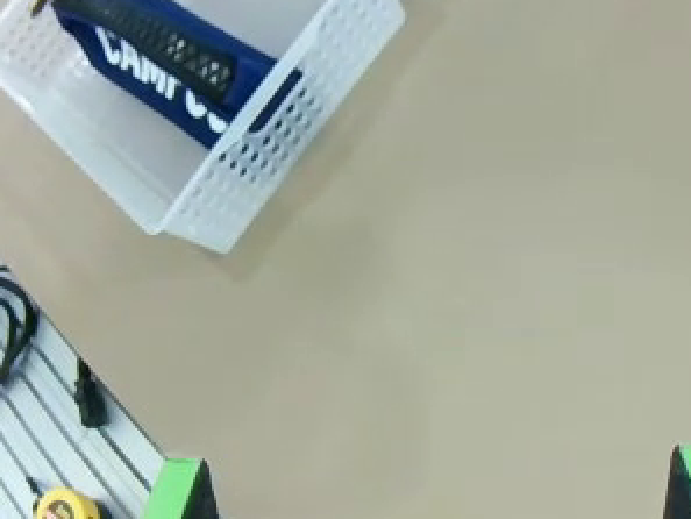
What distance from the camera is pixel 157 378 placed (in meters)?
0.529

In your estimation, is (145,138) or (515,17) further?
(145,138)

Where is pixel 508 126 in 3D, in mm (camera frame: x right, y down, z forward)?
(92, -76, 473)

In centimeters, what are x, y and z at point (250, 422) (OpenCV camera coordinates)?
(-5.7, 9.5, 48.9)

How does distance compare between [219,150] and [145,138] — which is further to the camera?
[145,138]

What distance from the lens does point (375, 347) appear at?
1.533 ft

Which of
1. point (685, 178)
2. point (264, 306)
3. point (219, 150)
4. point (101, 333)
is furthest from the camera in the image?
point (101, 333)

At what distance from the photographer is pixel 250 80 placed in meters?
0.488

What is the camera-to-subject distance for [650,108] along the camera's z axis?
43.8 centimetres

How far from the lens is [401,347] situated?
1.510 feet

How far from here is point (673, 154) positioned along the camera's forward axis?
0.424 metres

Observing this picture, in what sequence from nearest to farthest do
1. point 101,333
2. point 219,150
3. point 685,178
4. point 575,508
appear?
point 575,508 → point 685,178 → point 219,150 → point 101,333

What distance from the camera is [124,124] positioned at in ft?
2.022

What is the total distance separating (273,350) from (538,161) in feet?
0.616

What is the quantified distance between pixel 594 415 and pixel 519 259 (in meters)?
0.094

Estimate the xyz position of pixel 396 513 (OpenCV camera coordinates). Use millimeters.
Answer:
(25, 133, 432)

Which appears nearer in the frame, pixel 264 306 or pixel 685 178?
pixel 685 178

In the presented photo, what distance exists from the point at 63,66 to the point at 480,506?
1.608 feet

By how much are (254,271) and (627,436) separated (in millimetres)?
246

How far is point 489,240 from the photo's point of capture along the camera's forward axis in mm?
457

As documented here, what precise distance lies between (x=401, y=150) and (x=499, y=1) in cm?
11.4

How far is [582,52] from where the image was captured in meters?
0.468

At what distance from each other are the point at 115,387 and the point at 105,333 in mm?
40
